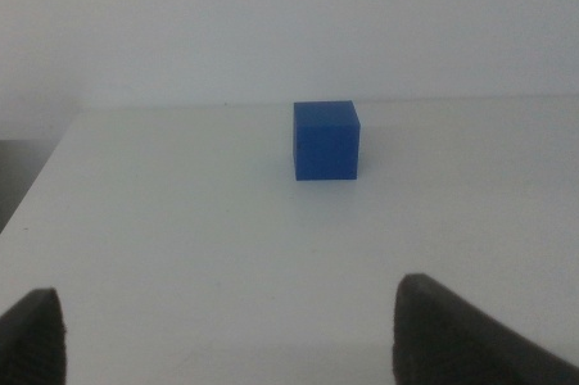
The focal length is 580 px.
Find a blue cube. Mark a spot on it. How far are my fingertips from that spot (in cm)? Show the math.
Where the fingertips would meet: at (238, 318), depth ≈ 11.9 cm
Blue cube: at (326, 122), depth ≈ 45.5 cm
Forward = object depth - fingertip depth = 45.5 - 11.9 = 33.6 cm
Right of the fingertips ≈ 7.9 cm
Down from the fingertips ≈ -7.3 cm
Straight-line distance = √(forward² + right² + down²) = √(33.6² + 7.9² + (-7.3)²) = 35.3 cm
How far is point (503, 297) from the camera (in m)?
0.351
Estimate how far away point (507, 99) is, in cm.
60.4
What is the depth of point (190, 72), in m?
0.614
